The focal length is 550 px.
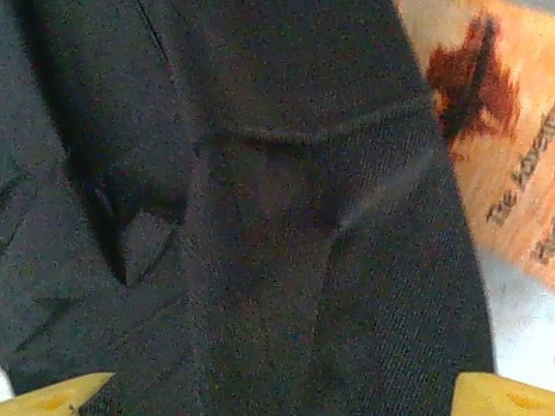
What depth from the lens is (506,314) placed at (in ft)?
0.901

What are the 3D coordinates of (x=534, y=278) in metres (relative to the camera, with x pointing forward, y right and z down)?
(0.243, 0.114, 0.031)

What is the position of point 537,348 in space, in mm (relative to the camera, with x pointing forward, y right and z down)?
(269, 128, 69)

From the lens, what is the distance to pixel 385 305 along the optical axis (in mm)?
167

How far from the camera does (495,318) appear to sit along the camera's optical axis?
279 mm

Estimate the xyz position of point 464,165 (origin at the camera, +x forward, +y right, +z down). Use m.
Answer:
(0.247, 0.085, -0.019)

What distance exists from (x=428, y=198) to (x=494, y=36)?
0.092 metres

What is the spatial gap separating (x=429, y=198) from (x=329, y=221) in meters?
0.033

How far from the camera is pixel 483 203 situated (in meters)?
0.248

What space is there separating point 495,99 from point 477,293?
10.0 cm

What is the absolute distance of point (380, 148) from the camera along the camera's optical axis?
0.166 m

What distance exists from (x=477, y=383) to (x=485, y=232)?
0.591 ft

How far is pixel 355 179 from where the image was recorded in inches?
6.51

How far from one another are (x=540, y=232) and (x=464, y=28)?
9.3 centimetres

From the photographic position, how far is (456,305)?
0.167 metres

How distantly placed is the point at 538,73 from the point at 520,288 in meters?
0.108

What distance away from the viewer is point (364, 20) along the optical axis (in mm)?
169

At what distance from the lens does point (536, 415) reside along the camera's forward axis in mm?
73
